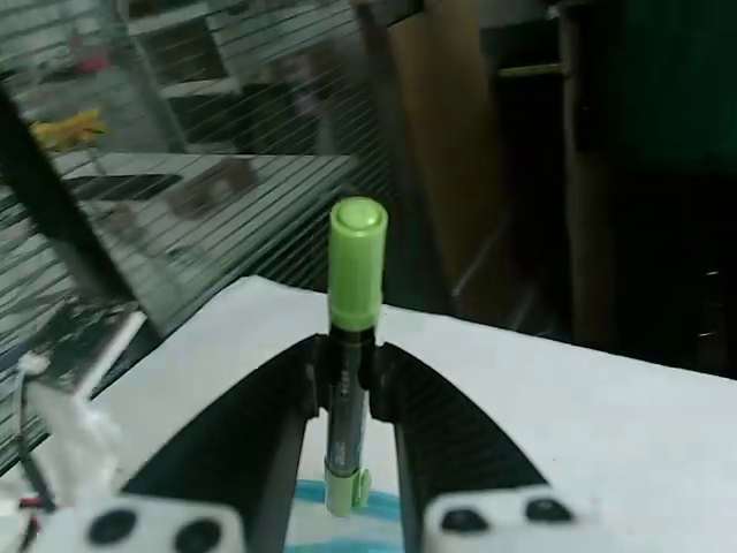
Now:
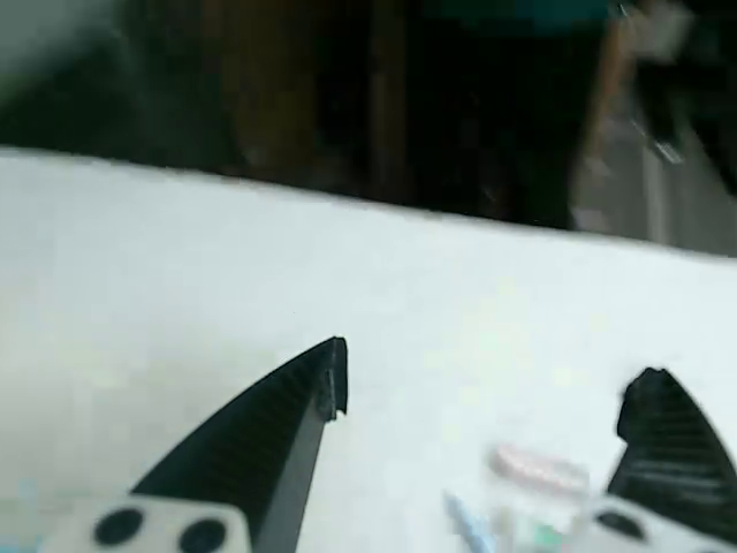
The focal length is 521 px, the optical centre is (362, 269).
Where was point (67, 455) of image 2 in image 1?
[345, 520]
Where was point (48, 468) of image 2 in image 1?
[332, 528]
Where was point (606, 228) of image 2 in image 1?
out of view
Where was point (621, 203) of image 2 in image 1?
out of view
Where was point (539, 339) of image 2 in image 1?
out of view
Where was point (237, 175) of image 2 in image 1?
[442, 305]
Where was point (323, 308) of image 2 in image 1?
[547, 427]
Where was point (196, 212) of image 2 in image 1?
[435, 338]
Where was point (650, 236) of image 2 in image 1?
out of view
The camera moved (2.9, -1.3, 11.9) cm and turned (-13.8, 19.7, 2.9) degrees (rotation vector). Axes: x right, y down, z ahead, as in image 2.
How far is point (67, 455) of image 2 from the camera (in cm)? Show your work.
Same point in image 1: (345, 520)
Lens distortion: small
With the camera's turn undone = (345, 520) rotated by (13.8, -19.7, -2.9) degrees = (175, 394)
Disparity in x = 175 - 67 = 108 px
Pixels from centre = 175 - 362 = -187 px
Depth = (focal length * move right - pixels from centre * move ahead) / disparity = (521 * 2.9 - (-187) * 11.9) / 108 = (1510.9 - (-2225.3)) / 108 = 3736.2 / 108 = 34.6 cm
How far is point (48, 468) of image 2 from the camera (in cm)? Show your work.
Same point in image 1: (332, 528)
Lens distortion: small
With the camera's turn undone = (332, 528) rotated by (13.8, -19.7, -2.9) degrees = (162, 404)
Disparity in x = 162 - 48 = 114 px
Pixels from centre = 162 - 362 = -200 px
Depth = (focal length * move right - pixels from centre * move ahead) / disparity = (521 * 2.9 - (-200) * 11.9) / 114 = (1510.9 - (-2380)) / 114 = 3890.9 / 114 = 34.1 cm
